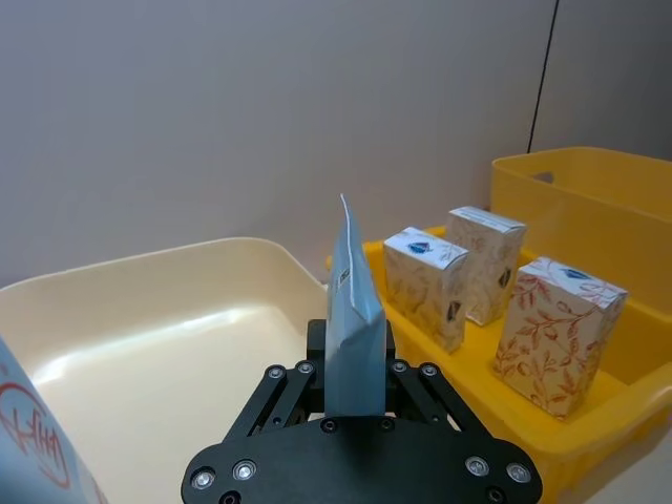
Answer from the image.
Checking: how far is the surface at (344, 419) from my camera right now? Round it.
13 centimetres
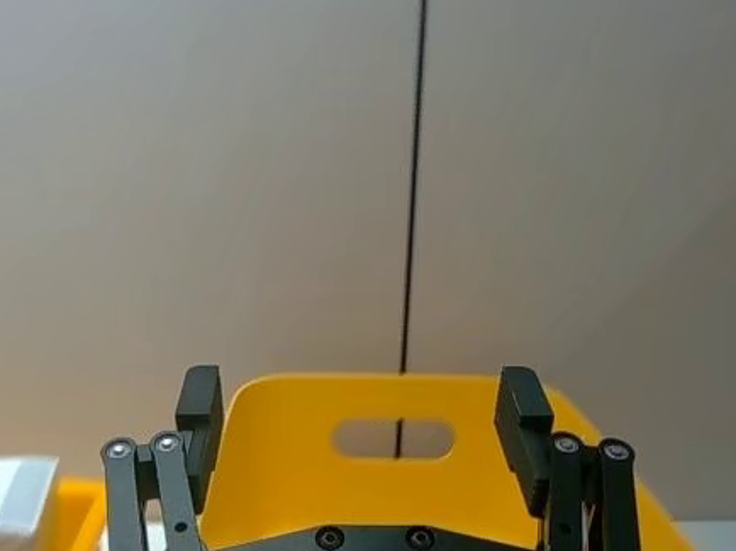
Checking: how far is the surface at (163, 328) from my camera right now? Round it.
43 centimetres
